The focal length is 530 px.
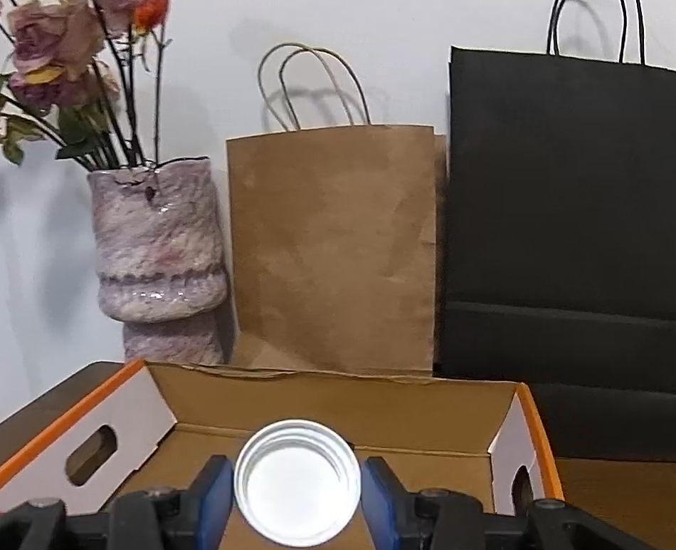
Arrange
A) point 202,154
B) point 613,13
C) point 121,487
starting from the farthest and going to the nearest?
point 202,154 > point 613,13 > point 121,487

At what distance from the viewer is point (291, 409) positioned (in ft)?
1.41

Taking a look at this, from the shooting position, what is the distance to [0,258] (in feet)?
2.19

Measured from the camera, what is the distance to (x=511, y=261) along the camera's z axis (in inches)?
15.49

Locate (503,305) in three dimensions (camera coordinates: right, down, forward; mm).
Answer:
(130, 22, 400)

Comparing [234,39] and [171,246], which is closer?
[171,246]

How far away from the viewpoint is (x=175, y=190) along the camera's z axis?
457 millimetres

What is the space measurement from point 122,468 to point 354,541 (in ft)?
0.62

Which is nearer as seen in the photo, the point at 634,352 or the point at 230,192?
the point at 634,352

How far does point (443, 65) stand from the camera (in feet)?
1.55

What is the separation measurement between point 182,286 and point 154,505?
0.41 m

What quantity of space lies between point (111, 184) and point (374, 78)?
26.7cm

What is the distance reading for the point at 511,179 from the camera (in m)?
0.38

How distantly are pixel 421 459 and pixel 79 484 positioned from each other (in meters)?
0.27

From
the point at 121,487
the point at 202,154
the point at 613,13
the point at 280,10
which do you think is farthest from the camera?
the point at 202,154

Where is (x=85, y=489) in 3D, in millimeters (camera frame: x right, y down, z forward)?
(-178, 148, 321)

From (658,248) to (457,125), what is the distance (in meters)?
0.18

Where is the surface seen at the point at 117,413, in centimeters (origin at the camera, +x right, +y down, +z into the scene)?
(-17.5, 10.7, 38.3)

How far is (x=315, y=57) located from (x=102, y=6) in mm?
225

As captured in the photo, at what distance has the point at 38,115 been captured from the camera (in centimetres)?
47.3

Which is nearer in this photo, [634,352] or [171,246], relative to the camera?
[634,352]

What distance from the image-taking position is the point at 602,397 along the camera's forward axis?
0.39 metres

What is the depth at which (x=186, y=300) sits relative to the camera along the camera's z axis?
0.47m
